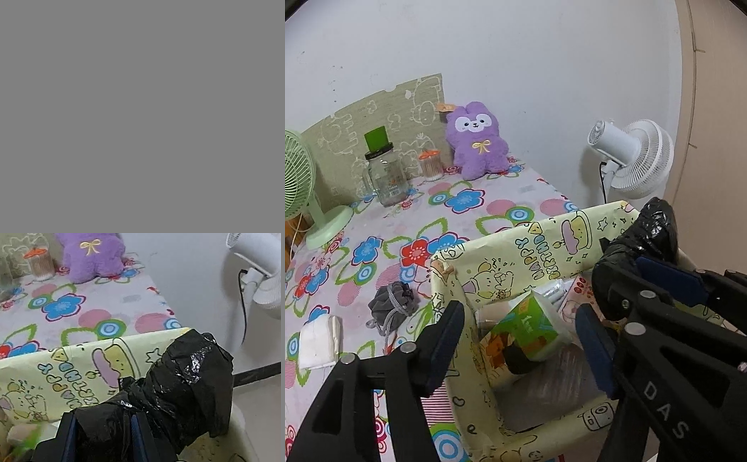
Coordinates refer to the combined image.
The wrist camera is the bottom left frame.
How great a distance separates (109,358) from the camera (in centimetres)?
18.8

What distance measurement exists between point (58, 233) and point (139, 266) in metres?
0.198

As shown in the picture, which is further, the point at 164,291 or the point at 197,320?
the point at 197,320

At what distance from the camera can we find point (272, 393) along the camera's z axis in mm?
1116

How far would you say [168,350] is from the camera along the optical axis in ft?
0.435

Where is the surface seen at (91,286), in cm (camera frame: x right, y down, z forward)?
(-9.9, -12.5, 49.1)

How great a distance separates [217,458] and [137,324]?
26.6cm

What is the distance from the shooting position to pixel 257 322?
0.924 metres

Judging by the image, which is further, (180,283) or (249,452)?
(180,283)

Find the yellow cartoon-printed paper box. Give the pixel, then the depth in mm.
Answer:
(33, 388), 190 mm

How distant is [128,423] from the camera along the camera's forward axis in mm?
115

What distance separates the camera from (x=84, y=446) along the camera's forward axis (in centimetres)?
10.6

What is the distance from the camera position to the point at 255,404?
1.086 metres

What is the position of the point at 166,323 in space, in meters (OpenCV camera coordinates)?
(0.039, -0.035, 0.367)

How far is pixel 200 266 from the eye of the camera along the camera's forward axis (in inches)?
28.17

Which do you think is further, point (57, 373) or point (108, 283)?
point (108, 283)

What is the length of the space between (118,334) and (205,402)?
251mm

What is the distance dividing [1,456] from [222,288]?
0.773 m
